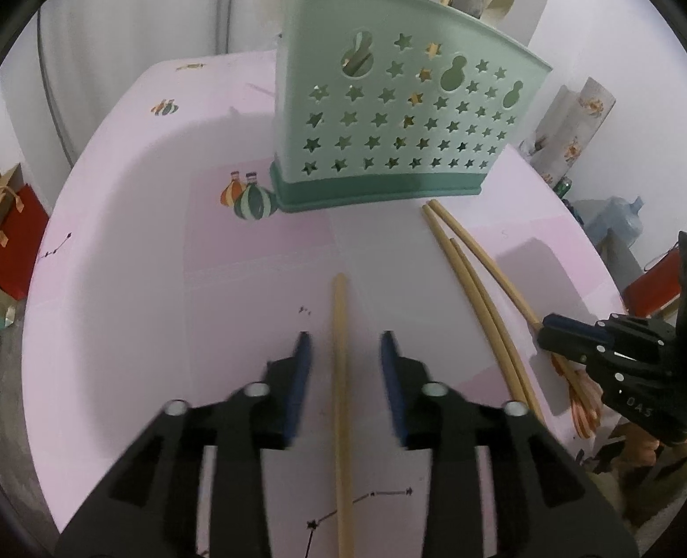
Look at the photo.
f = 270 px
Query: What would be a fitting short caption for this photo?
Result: Robot grippers and wooden sticks on a table
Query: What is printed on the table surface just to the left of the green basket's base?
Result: Two striped hot-air balloons are printed there, one orange and one green.
Query: Of the two, the point at (328, 436) and the point at (509, 185), which is closest to the camera?
Result: the point at (328, 436)
Query: Need depth of the holder at (389, 125) from the camera.
Result: roughly 13.7 centimeters
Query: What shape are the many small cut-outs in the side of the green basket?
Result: Five-pointed stars
